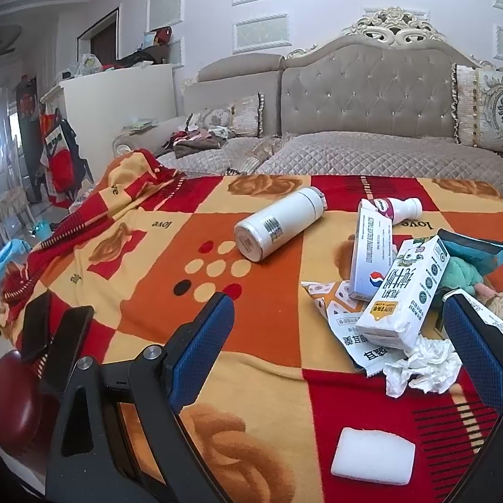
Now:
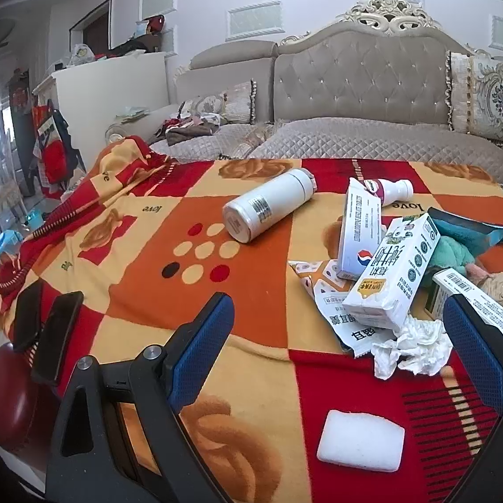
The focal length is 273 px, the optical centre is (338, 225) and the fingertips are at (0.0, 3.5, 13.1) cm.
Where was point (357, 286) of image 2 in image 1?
[369, 308]
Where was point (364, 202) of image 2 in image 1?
[376, 224]
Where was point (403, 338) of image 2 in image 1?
[414, 358]
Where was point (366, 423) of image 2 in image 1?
[378, 439]
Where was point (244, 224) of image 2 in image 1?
[256, 244]
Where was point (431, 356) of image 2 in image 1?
[440, 374]
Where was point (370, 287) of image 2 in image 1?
[382, 310]
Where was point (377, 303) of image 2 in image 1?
[390, 325]
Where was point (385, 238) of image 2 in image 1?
[396, 260]
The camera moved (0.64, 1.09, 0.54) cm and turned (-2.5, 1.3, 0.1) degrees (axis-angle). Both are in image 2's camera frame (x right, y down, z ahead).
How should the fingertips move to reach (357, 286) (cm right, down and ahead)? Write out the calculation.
Match in image 1: (369, 308)
Lens distortion: small
Without the rotation = (369, 308) rotated by (2.5, -1.3, -0.1) degrees = (363, 295)
Parallax in y = 295 − 286 = 9 px, too small to triangulate
Depth ≈ 24.0 cm
Right of the camera = (x − centre x) × depth ÷ focal length = (357 − 338) × 24.0 ÷ 273 = 1.7 cm
Down from the camera = (y − centre y) × depth ÷ focal length = (286 − 225) × 24.0 ÷ 273 = 5.4 cm
From the fingertips = (right, down, depth) − fingertips = (1.7, 5.4, 24.0) − (0.0, 3.5, 13.1) = (1.7, 1.9, 10.9) cm
Would the fingertips close on that exact spot? no
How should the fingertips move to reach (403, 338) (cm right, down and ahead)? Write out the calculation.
Match in image 1: (414, 358)
Lens distortion: too large to triangulate
Depth ≈ 21.1 cm
Right of the camera ≈ 5.5 cm
Down from the camera ≈ 9.5 cm
From the fingertips = (right, down, depth) − fingertips = (5.5, 9.5, 21.1) − (0.0, 3.5, 13.1) = (5.5, 6.0, 8.0) cm
Would the fingertips close on that exact spot? no
